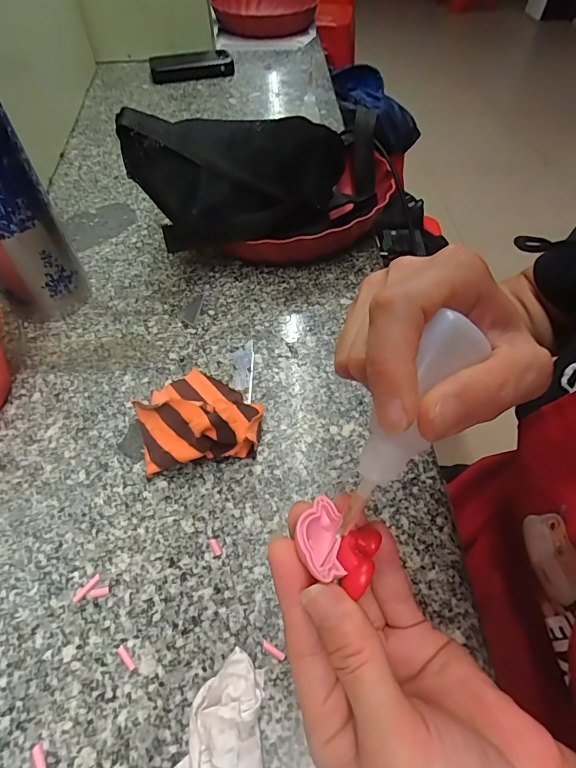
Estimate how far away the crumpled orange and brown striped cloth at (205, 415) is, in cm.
33.5
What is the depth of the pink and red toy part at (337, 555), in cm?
17.4
